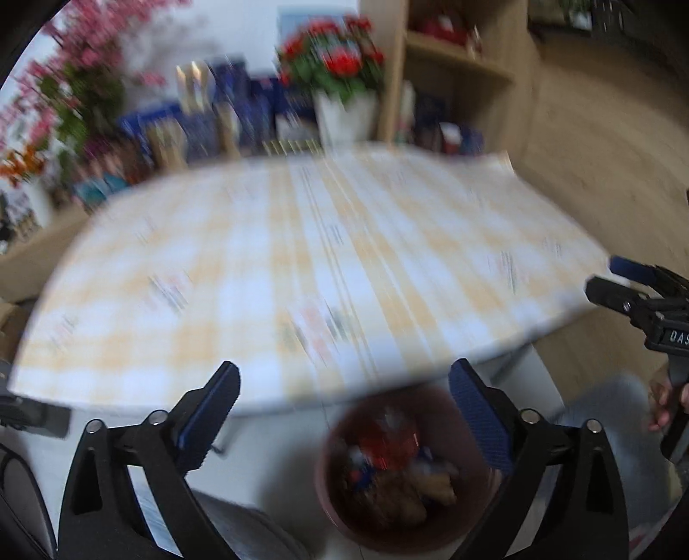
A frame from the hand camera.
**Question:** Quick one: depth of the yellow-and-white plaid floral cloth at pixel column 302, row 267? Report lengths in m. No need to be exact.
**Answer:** Roughly 0.30 m.

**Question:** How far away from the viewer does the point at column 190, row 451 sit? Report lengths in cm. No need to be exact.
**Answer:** Around 6 cm.

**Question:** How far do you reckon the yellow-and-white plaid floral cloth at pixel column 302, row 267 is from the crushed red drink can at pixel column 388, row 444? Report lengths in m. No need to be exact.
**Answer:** Looks like 0.32 m.

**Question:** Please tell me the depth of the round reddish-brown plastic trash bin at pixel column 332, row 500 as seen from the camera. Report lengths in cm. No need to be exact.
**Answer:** Looks like 26 cm.

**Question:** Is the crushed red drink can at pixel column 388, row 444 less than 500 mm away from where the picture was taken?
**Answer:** Yep

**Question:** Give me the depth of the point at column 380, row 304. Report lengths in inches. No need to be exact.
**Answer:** Its depth is about 11 in.

